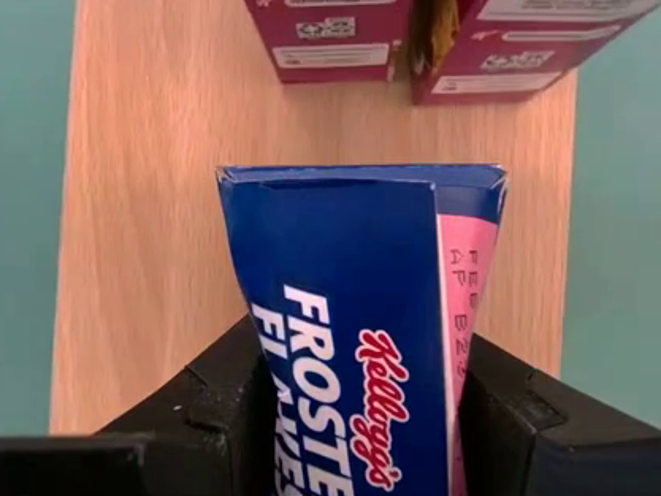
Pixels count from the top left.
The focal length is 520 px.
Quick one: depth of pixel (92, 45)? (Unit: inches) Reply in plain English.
Pixel (92, 45) sits 7.8 inches from the camera.
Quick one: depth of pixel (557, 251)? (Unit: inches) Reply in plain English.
Pixel (557, 251) sits 7.7 inches from the camera.
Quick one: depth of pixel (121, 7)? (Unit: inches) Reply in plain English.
Pixel (121, 7) sits 7.7 inches from the camera.
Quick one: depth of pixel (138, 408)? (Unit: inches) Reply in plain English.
Pixel (138, 408) sits 2.5 inches from the camera.
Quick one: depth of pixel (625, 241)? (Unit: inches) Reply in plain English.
Pixel (625, 241) sits 9.3 inches from the camera.
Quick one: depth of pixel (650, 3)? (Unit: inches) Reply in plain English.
Pixel (650, 3) sits 4.3 inches from the camera.
